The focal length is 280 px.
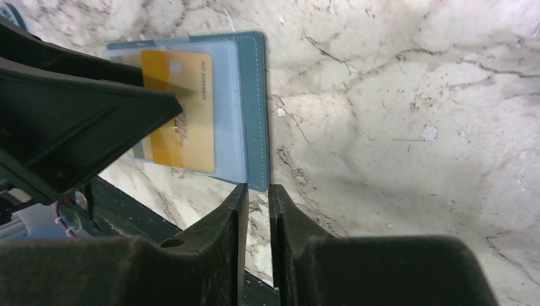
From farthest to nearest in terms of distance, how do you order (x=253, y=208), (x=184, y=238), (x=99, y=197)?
1. (x=99, y=197)
2. (x=253, y=208)
3. (x=184, y=238)

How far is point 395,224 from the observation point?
15.6 cm

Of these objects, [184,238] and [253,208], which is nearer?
[184,238]

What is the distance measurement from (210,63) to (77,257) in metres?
0.166

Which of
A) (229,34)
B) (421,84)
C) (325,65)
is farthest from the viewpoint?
(229,34)

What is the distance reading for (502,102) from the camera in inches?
4.46

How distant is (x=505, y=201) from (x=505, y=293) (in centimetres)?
5.2

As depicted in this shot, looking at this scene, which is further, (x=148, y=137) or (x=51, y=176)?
(x=148, y=137)

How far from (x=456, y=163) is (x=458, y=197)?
0.018 meters

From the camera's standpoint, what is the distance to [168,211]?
28.3 cm

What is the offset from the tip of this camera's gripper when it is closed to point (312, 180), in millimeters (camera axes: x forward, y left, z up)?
(27, -33, 2)

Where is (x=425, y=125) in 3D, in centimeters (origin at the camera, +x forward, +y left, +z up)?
(13.2, -7.3, 1.4)

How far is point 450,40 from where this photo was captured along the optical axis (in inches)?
4.56

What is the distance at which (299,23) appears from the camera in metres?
0.147

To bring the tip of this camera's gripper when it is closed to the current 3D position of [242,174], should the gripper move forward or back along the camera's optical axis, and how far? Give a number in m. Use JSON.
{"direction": "forward", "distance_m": 0.047}

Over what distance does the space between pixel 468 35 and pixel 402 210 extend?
8.9 cm

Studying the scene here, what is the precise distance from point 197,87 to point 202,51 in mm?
24

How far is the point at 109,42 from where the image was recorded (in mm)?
242

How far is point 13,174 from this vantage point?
0.128 meters

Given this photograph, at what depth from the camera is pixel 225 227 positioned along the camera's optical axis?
0.281 ft

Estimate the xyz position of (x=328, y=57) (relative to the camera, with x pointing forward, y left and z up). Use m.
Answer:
(0.145, -0.030, 0.051)

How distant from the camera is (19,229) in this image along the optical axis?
63.2 cm

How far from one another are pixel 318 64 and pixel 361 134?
4.5 cm

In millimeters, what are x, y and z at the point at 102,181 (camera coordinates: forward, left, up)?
(344, 212, -33)

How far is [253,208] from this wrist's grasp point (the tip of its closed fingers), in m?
0.069

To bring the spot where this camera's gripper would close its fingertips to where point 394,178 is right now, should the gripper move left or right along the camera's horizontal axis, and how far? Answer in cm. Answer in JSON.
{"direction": "right", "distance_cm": 7.3}

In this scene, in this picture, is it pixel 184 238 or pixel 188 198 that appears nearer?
pixel 184 238
